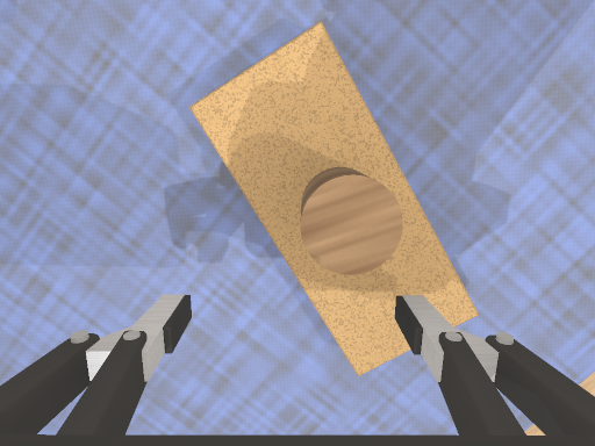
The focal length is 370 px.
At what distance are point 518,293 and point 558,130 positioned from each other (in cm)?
7.5

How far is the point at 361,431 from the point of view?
0.633ft

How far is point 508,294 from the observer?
0.176 metres

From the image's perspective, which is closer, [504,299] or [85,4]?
[85,4]

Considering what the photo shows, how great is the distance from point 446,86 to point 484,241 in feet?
0.232

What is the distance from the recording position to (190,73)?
15.8 cm

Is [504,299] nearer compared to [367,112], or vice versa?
[367,112]

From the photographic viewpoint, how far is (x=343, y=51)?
0.156 metres

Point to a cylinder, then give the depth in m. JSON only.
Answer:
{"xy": [349, 221], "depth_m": 0.111}

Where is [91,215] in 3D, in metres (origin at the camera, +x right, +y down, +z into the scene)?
(-0.095, -0.003, 0.172)

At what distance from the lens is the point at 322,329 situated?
18.2 cm

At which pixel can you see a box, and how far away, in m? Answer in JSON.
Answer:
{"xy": [305, 138], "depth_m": 0.143}

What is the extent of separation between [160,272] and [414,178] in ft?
0.408

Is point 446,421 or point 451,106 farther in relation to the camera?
point 446,421

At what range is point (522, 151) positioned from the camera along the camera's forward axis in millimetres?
163

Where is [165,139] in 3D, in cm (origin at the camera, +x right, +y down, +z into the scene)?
(-5.8, -3.6, 16.4)

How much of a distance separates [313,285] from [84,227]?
0.358ft

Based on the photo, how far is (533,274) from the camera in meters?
0.174

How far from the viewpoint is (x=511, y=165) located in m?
0.164
